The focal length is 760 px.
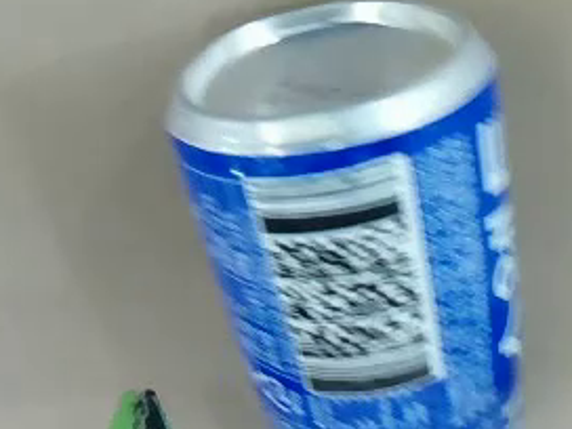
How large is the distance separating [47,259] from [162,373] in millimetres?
41

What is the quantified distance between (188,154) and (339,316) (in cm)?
3.3

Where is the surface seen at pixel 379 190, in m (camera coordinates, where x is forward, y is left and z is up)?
(0.101, -0.012, 0.003)

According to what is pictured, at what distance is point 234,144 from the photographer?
104 mm

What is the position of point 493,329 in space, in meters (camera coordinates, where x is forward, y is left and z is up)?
(0.121, -0.033, -0.019)

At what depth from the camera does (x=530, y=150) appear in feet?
0.50

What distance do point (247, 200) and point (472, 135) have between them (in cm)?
3.3

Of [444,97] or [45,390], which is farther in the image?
[45,390]

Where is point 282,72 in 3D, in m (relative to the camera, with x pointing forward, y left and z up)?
(0.121, 0.001, 0.023)

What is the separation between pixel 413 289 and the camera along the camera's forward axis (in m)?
0.11

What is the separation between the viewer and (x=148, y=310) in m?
0.18

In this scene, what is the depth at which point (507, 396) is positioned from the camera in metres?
0.13

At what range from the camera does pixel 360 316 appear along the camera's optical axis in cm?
11.1

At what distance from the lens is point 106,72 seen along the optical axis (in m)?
0.15

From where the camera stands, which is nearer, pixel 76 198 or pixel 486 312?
pixel 486 312

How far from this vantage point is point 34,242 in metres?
0.17

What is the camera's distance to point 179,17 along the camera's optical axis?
0.457 feet

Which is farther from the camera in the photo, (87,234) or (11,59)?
(87,234)

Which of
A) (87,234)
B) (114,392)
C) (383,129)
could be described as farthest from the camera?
(114,392)

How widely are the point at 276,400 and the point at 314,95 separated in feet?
0.18

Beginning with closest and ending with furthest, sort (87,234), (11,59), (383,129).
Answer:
1. (383,129)
2. (11,59)
3. (87,234)
